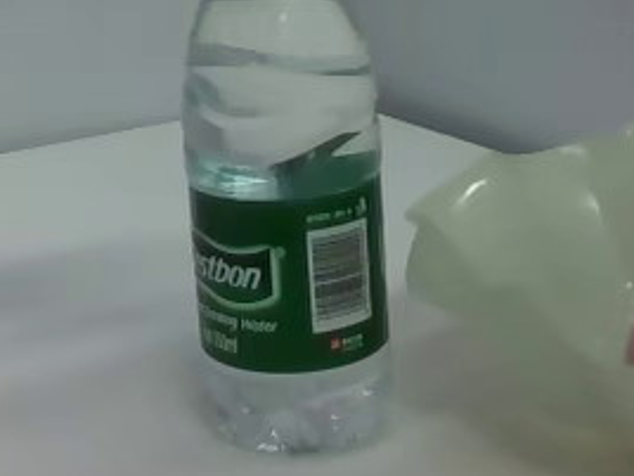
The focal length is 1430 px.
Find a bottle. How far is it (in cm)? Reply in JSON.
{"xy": [285, 226], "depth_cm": 41.5}
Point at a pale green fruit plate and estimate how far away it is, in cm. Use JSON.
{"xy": [523, 249], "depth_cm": 50.2}
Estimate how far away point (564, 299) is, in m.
0.50
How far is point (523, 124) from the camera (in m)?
0.75
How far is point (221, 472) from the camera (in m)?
0.43
